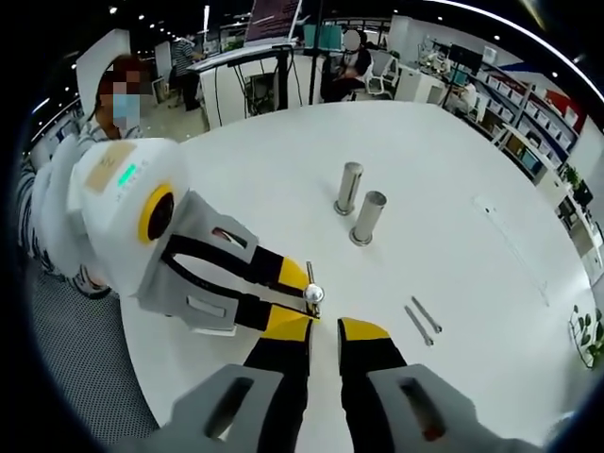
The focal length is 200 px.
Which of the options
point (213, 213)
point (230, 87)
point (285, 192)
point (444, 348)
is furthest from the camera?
point (230, 87)

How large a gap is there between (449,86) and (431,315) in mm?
3951

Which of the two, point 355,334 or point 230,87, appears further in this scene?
point 230,87

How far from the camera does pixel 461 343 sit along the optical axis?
0.486 ft

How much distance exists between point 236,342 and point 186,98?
3.60 meters

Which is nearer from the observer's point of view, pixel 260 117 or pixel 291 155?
pixel 291 155

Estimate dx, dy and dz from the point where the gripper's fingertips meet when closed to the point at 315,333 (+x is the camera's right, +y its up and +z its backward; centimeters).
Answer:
(-0.3, -2.9, -3.5)

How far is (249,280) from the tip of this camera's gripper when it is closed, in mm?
59

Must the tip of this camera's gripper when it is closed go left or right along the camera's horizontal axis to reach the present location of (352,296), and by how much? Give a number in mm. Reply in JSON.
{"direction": "right", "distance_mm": 33}

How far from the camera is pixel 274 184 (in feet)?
0.87

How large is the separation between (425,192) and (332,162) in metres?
0.16

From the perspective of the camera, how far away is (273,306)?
4.96 inches

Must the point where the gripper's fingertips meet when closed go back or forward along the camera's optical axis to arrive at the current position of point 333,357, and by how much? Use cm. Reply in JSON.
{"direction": "forward", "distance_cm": 2.3}

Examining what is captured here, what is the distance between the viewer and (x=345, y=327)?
9.6 centimetres

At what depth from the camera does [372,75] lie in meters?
1.69

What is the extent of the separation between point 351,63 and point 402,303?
2278 millimetres

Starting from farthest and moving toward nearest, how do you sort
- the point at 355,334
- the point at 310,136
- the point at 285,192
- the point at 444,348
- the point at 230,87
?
the point at 230,87
the point at 310,136
the point at 285,192
the point at 444,348
the point at 355,334

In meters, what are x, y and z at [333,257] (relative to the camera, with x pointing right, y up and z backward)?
(0.020, -0.027, -0.207)

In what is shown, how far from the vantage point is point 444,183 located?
302 millimetres

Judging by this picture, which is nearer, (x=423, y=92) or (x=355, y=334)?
(x=355, y=334)

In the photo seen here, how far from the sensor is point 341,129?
377 mm

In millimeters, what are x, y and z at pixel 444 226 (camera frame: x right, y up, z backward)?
(186, 7, -242)

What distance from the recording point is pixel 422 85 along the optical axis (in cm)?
211.8

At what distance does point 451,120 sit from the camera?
58.3cm

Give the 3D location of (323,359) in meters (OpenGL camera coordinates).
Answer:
(0.008, -0.111, -0.147)

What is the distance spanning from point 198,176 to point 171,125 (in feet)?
9.86

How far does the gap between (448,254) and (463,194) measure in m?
0.16
